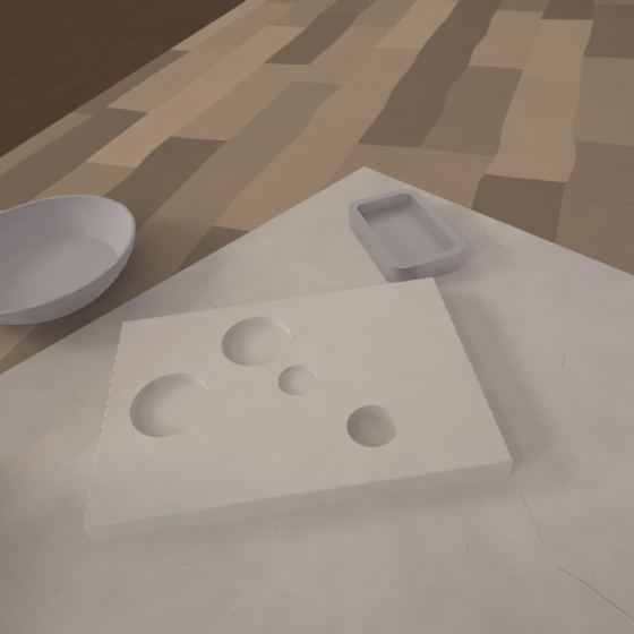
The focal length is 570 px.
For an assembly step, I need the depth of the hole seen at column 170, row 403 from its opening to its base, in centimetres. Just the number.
0.6
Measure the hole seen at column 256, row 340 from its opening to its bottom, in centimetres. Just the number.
0.6
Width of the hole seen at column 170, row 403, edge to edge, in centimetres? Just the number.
4.1
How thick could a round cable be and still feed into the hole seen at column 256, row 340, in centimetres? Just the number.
3.9
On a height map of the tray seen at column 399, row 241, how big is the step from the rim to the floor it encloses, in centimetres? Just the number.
0.8
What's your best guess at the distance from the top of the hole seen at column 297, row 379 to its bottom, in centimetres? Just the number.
0.3
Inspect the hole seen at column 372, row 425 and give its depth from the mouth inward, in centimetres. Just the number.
0.9
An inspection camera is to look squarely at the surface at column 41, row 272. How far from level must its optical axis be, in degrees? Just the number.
90
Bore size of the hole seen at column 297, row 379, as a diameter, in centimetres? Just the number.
2.1
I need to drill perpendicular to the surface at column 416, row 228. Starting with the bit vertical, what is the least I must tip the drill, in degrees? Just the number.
0
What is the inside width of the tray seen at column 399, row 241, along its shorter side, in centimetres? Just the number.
4.2
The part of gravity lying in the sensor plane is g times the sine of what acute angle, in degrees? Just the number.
47
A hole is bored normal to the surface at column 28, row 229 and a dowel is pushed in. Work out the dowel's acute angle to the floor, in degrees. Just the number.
40
